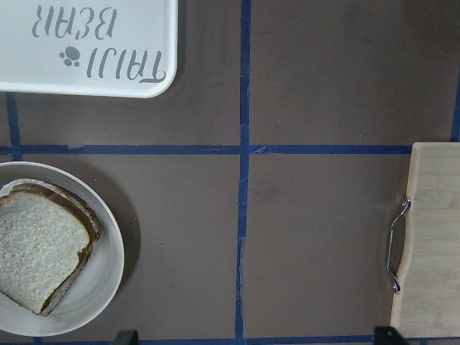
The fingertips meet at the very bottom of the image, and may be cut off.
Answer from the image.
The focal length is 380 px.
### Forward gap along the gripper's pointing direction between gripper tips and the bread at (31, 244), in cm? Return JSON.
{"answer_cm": 23.5}

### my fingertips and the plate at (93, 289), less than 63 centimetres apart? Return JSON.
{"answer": true}

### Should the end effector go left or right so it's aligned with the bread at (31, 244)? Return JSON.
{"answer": "left"}

